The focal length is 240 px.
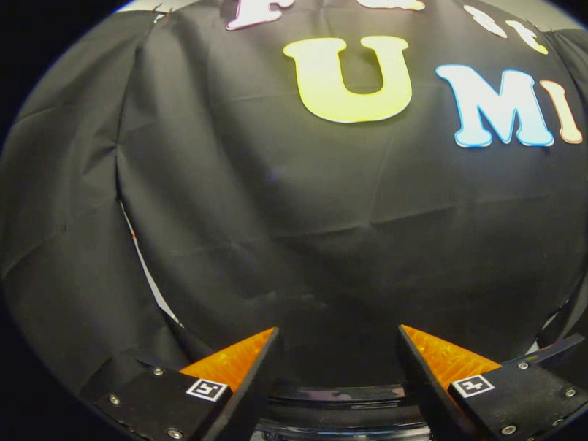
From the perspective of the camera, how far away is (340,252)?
0.578 meters

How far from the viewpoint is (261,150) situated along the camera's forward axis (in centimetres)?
53.0

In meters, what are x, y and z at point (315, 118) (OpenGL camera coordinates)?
(0.041, 0.276, -0.518)

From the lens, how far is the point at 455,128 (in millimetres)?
478

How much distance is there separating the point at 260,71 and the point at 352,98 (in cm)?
24.7

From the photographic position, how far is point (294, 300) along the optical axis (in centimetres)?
61.2

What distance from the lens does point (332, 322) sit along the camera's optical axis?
629 mm

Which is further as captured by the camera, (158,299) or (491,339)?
(491,339)

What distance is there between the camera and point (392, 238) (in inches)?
22.20

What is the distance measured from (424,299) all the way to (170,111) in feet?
3.012

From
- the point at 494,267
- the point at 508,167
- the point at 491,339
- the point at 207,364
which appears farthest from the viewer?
the point at 491,339

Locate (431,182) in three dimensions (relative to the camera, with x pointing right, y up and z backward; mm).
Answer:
(339, 115, -524)

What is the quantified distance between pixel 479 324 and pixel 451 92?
0.894m

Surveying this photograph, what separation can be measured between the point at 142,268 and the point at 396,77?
0.838m

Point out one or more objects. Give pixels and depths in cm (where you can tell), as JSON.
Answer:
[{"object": "small square marker", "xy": [208, 388], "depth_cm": 6.5}, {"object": "washing machine", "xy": [348, 427]}]

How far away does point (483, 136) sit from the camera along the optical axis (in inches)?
18.01

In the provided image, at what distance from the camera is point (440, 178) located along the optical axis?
518 mm

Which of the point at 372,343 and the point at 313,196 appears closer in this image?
the point at 313,196
